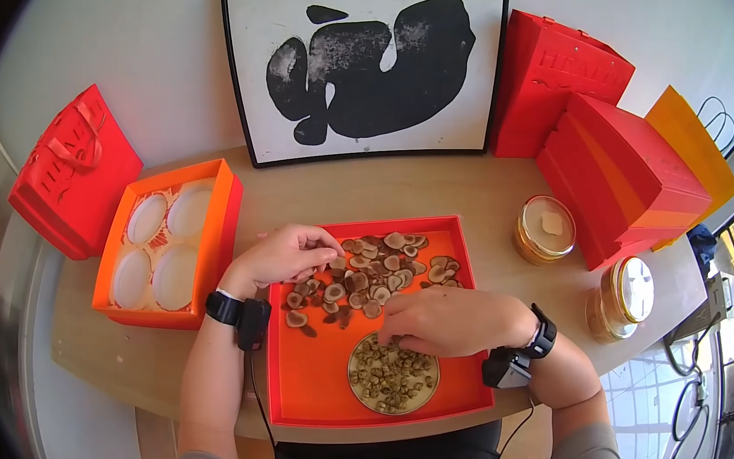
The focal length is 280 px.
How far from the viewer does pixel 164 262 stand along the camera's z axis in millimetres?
389

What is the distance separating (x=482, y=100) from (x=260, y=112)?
1.388 feet

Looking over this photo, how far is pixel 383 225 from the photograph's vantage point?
449 mm

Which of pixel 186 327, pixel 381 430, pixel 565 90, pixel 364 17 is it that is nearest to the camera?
pixel 381 430

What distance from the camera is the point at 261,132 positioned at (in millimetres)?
491

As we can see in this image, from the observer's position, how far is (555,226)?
0.392 m

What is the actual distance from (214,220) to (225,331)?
0.189m

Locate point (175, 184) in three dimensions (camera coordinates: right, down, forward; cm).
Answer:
(-40.9, -9.4, 48.1)

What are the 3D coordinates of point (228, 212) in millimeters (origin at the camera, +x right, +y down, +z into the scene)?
(-256, -31, 465)

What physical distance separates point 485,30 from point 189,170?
2.016 ft

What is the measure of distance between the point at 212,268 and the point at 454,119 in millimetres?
508

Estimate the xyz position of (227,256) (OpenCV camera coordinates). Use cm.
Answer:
(-24.3, 4.6, 43.8)

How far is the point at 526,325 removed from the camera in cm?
21.8

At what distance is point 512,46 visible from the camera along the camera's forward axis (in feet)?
1.249

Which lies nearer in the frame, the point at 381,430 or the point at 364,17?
the point at 381,430

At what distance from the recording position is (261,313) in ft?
1.011

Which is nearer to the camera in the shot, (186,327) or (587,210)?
(186,327)

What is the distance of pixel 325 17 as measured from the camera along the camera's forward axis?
34.8 cm

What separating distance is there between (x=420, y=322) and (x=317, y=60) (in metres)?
0.427

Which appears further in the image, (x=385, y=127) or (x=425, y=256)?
(x=385, y=127)

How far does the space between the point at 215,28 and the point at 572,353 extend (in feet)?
2.339

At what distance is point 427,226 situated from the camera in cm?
44.8

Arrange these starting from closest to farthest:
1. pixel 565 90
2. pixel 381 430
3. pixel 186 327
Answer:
pixel 381 430 < pixel 186 327 < pixel 565 90
